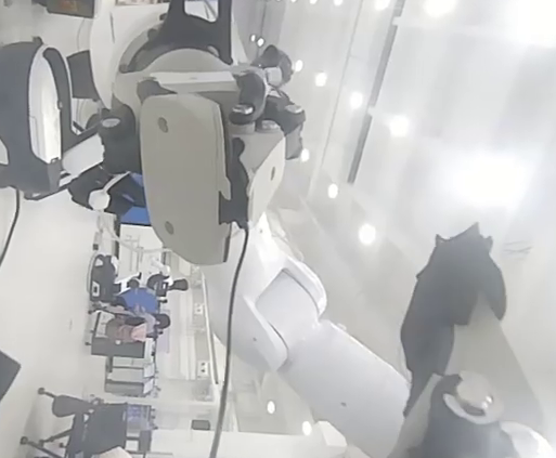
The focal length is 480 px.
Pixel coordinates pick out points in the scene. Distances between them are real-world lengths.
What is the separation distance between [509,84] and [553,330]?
2.278 m

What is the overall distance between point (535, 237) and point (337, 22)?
4038 mm

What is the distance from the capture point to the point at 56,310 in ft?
12.685

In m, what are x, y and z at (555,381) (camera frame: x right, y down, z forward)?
(2.237, 1.283, 4.538)

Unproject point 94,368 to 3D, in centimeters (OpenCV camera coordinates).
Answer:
(-208.0, 155.7, 508.5)

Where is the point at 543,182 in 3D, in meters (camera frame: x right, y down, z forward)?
(2.232, -0.409, 4.702)

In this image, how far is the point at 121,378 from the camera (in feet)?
17.393

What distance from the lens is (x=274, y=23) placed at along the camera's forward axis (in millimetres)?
7184

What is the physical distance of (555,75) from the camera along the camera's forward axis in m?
4.700

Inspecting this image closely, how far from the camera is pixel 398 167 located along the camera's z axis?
6.060 metres

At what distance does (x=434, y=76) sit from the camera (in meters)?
5.743

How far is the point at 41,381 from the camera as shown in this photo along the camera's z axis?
3562 millimetres

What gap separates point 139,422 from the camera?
4.847 metres

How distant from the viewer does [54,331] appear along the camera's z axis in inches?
152.24

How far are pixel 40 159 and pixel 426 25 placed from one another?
510.2 centimetres
